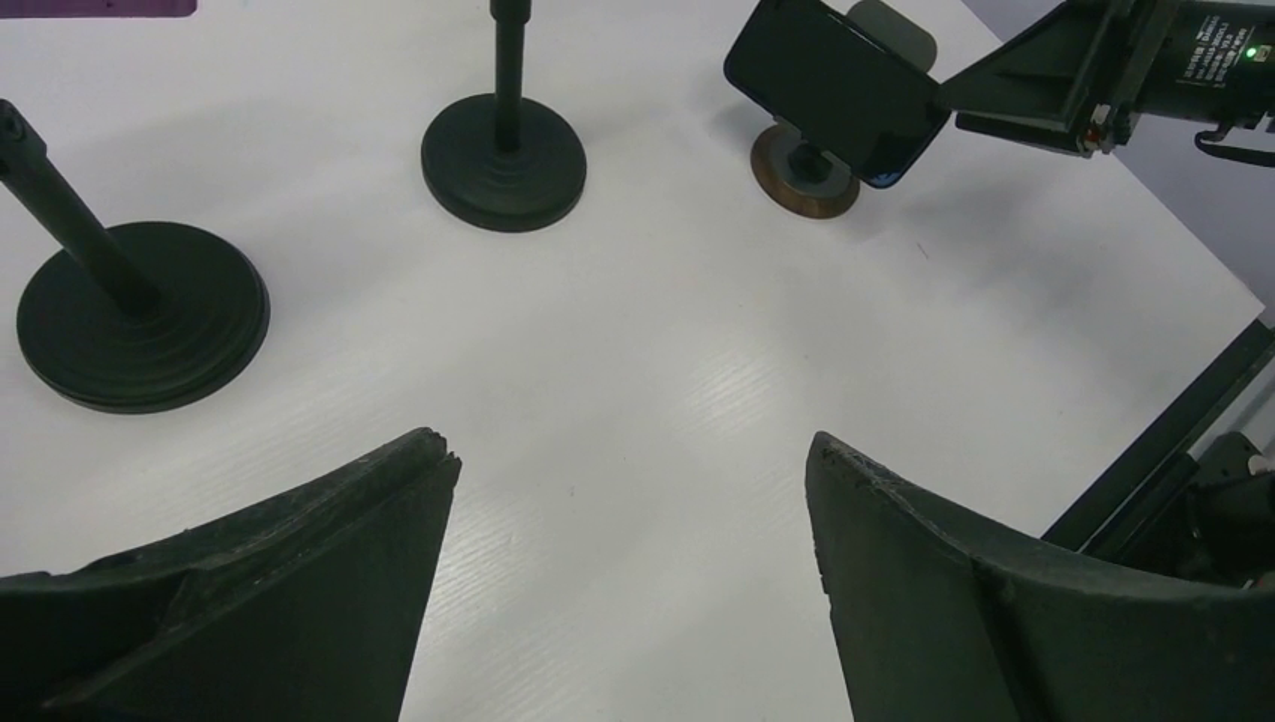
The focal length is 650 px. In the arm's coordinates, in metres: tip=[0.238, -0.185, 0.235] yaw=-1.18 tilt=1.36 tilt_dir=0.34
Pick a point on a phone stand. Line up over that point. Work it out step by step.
Phone stand: pixel (143, 307)
Going straight down, the gripper lands at: (539, 587)
Offset right in the picture ≈ -0.220 m
Offset up in the picture ≈ 0.127 m
Picture right, in the arm's axes = (cos(yaw), sin(yaw)) = (cos(-1.18), sin(-1.18)) = (0.381, -0.925)
Picture up, in the arm's axes = (-sin(yaw), cos(yaw)) = (0.925, 0.381)
Move = offset right × picture right + offset up × picture up = -0.220 × (0.381, -0.925) + 0.127 × (0.925, 0.381) = (0.034, 0.252) m
New position = tip + move = (0.238, -0.185) + (0.034, 0.252) = (0.272, 0.067) m
Distance to move = √(0.034² + 0.252²) = 0.254 m
Already lined up (within 0.02 m)? 0.254 ≥ 0.02, so no
